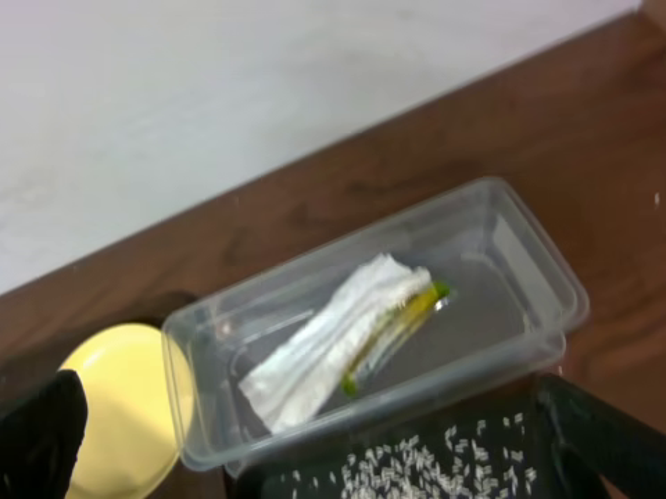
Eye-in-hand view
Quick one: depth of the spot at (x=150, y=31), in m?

0.371 m.

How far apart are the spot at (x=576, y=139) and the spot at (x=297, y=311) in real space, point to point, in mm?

344 mm.

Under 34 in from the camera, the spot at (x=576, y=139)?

Yep.

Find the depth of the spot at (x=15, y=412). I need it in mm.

76 mm.

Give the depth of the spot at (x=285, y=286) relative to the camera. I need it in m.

0.403 m.

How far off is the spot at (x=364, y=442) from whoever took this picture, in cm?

40.0 cm.

